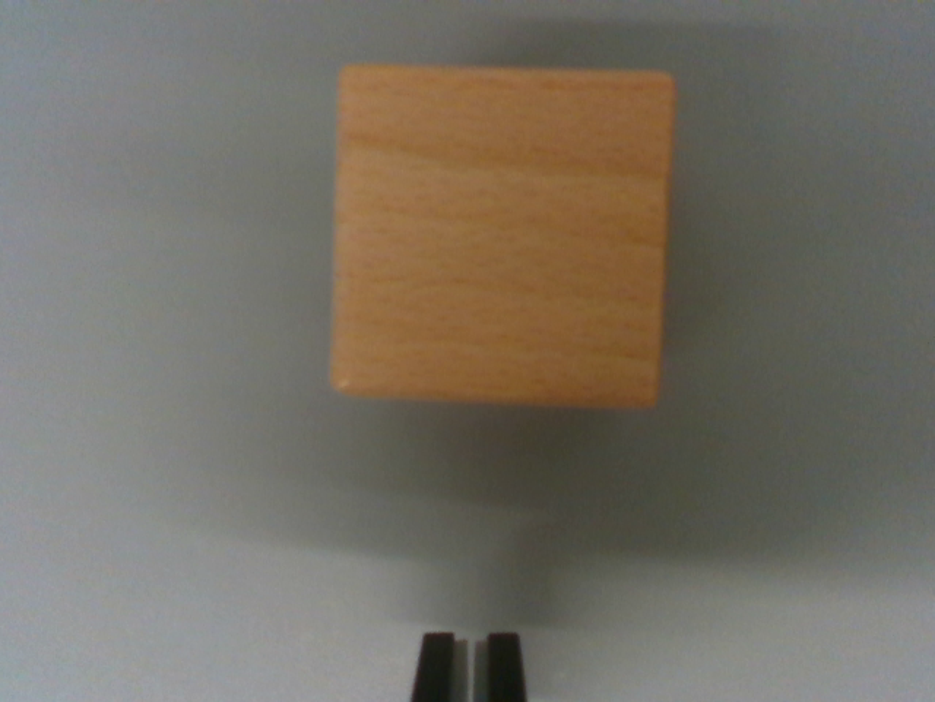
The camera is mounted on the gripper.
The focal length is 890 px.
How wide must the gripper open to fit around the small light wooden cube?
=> 4.4 cm
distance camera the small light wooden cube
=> 11.8 cm
